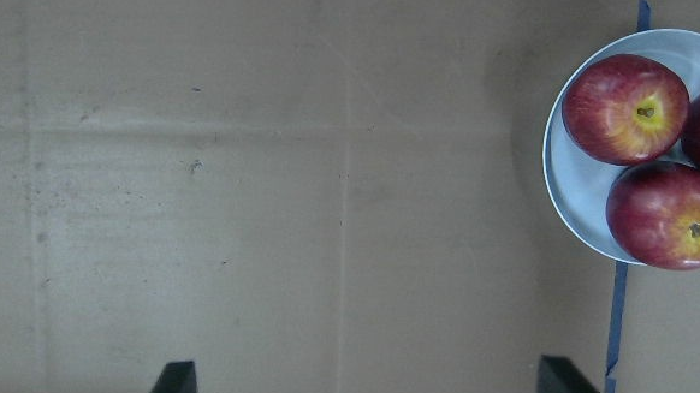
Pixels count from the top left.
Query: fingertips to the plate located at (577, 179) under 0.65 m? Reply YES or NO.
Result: YES
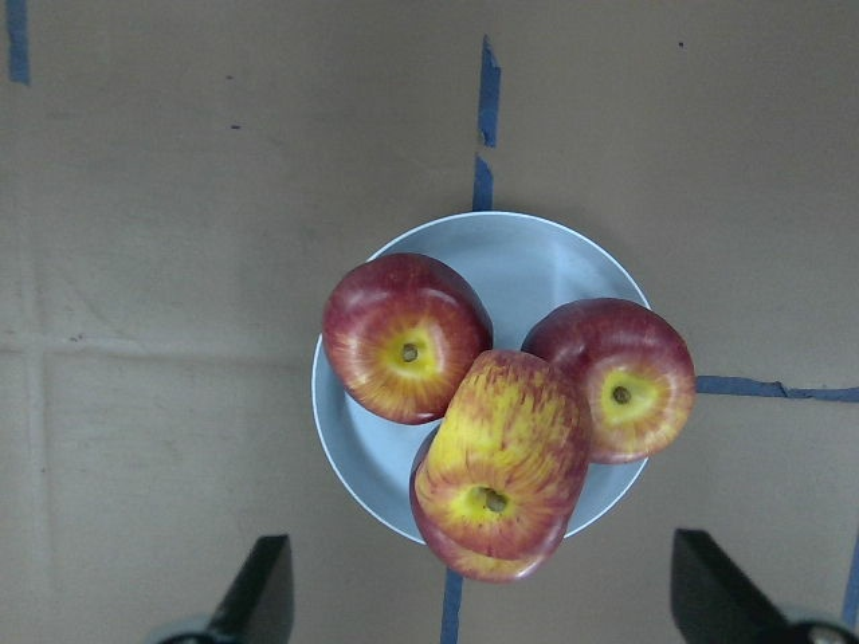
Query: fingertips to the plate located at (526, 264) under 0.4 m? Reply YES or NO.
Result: YES
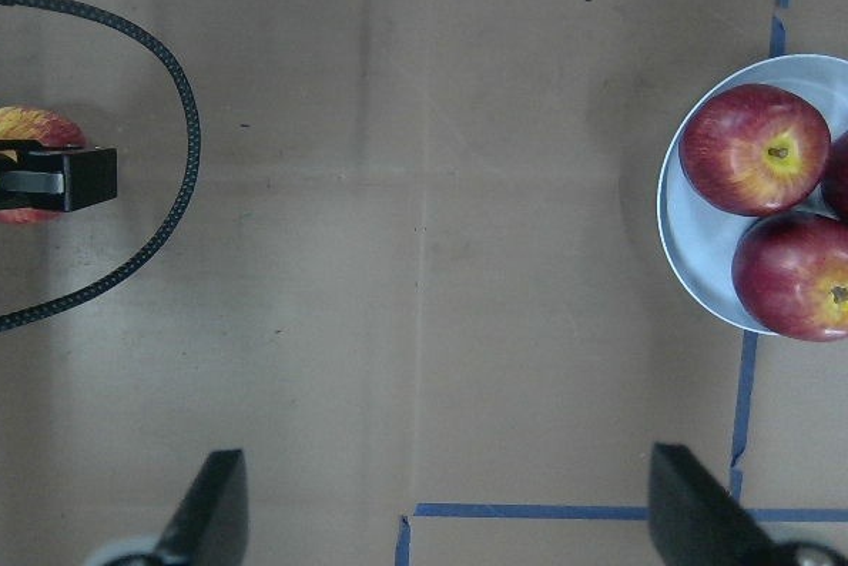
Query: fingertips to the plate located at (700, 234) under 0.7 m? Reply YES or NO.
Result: YES
